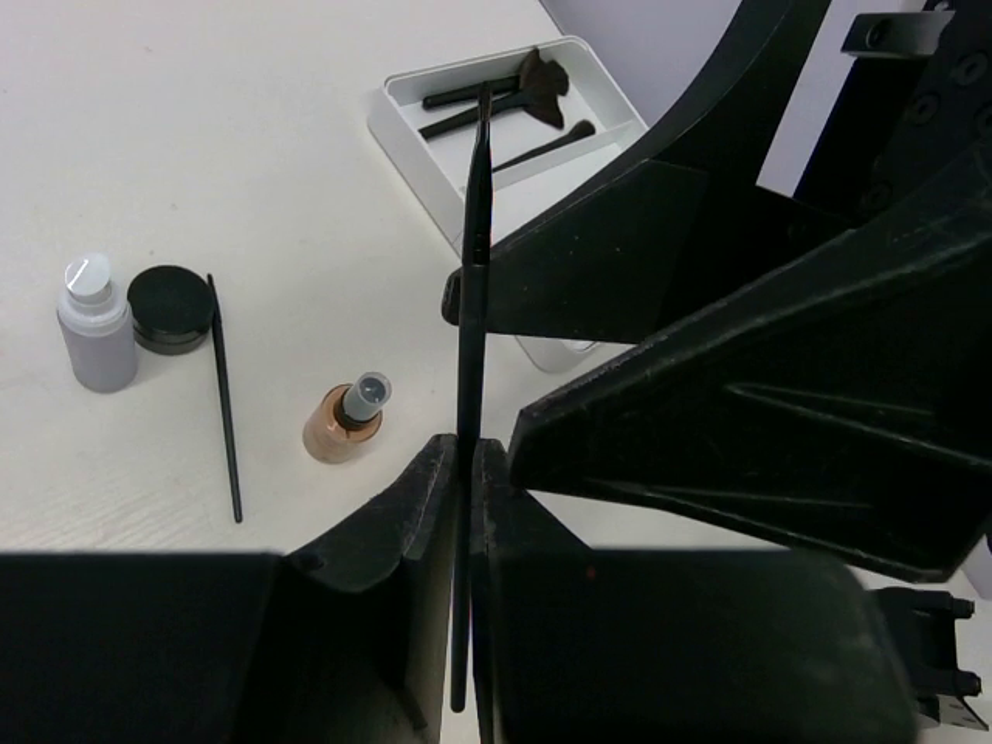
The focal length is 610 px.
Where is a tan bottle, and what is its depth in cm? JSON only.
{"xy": [346, 419], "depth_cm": 33.7}
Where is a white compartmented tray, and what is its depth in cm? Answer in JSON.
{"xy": [431, 166], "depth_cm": 46.6}
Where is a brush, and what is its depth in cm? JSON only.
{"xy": [583, 130], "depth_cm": 60.7}
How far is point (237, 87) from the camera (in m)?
0.451
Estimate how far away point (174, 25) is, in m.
0.444
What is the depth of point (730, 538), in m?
0.522
